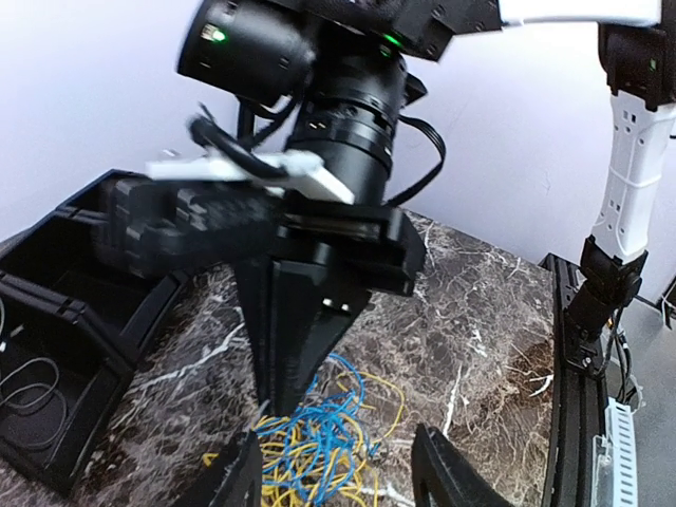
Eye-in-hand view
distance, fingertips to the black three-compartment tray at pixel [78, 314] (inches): 9.0
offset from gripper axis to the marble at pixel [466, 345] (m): right by 0.151, then down by 0.161
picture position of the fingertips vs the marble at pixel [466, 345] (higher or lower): lower
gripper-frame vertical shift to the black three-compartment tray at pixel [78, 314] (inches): down by 1.7
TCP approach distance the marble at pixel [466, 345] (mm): 245
